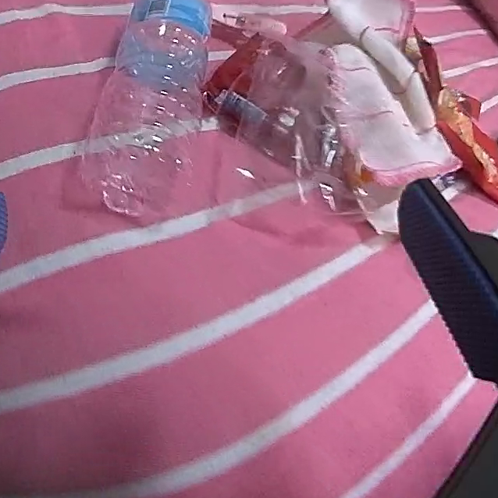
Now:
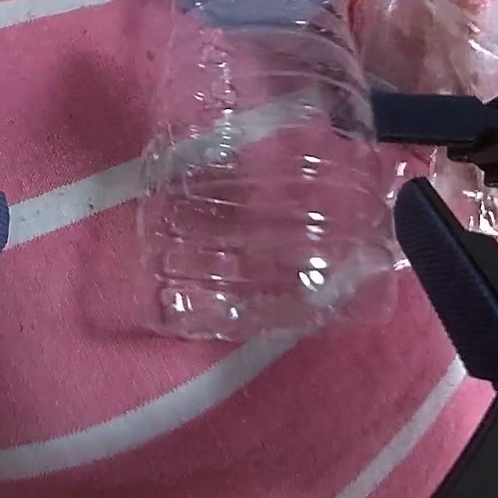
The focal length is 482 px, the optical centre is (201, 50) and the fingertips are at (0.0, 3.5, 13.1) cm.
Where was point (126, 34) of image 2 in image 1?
[100, 87]
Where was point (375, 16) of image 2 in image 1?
[263, 80]
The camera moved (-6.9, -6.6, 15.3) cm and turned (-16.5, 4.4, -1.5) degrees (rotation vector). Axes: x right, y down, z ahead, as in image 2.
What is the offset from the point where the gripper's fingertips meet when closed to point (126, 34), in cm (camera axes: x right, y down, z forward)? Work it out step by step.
Same point in image 1: (100, 87)
Lens distortion: small
With the camera's turn undone = (100, 87) rotated by (16.5, -4.4, 1.5) degrees = (59, -57)
Disparity in y = -57 − 34 = -91 px
Pixels from centre = -57 − 50 = -107 px
Depth = (focal length × move down − pixels from centre × move ahead) ÷ disparity = (482 × (-6.6) − (-107) × 15.3) ÷ (-91) = (-3181.2 − (-1637.1)) ÷ (-91) = -1544.1 ÷ (-91) = 17.0 cm
Right of the camera = (x − centre x) × depth ÷ focal length = (126 − 201) × 17.0 ÷ 482 = -2.6 cm
Down from the camera = (y − centre y) × depth ÷ focal length = (34 − 50) × 17.0 ÷ 482 = -0.6 cm
From the fingertips = (right, down, depth) − fingertips = (-2.6, -0.6, 17.0) − (0.0, 3.5, 13.1) = (-2.6, -4.1, 3.9) cm
Between the fingers? no
